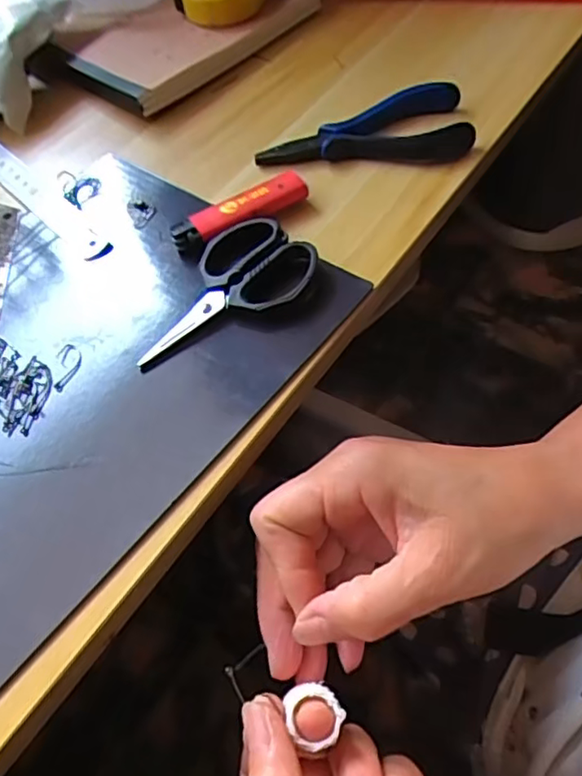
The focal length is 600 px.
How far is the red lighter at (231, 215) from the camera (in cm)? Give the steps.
Edges: (174, 242), (305, 182)
Physical span across the view ≈ 7.8 cm
Span in the image = sqrt((305 - 174)^2 + (242 - 182)^2) = 144 px
Distance = focal length * physical span / span in the image = 600 * 7.8 / 144 = 32.5 cm
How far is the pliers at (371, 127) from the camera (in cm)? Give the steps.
Edges: (258, 152), (470, 149)
Physical span across the view ≈ 12.4 cm
Span in the image = sqrt((470 - 258)^2 + (152 - 149)^2) = 212 px
Distance = focal length * physical span / span in the image = 600 * 12.4 / 212 = 35.1 cm
